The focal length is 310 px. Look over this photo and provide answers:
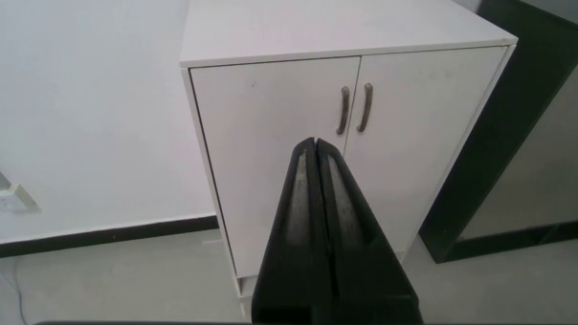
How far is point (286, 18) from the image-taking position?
0.533m

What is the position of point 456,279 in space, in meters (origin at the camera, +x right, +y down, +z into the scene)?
(0.591, 0.412, 1.087)

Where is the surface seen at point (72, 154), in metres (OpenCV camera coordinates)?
(-0.589, -0.022, 0.842)

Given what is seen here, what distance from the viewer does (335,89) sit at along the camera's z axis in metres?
0.505

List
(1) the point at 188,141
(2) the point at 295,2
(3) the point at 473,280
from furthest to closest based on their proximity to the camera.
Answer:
(3) the point at 473,280 → (1) the point at 188,141 → (2) the point at 295,2

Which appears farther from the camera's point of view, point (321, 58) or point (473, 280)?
point (473, 280)

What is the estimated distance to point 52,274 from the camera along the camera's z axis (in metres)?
1.041

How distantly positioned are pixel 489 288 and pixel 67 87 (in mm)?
1403

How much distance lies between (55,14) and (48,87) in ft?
0.581

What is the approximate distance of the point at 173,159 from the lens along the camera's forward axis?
91.5 centimetres

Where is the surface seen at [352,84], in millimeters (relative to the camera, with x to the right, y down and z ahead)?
(103, -127, 507)

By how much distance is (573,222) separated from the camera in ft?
3.818

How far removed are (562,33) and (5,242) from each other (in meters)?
1.600

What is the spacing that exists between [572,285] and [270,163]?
1240 millimetres

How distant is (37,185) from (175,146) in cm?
42.0

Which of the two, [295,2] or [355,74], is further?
[295,2]

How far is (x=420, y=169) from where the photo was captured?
692 millimetres

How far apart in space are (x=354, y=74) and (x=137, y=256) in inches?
38.88

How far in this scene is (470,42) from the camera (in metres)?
0.492

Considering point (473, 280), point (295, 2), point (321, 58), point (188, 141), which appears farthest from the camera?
point (473, 280)

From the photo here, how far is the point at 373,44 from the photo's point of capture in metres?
0.469

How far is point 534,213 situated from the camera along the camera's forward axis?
1.015 m

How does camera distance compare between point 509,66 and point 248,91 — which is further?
point 509,66
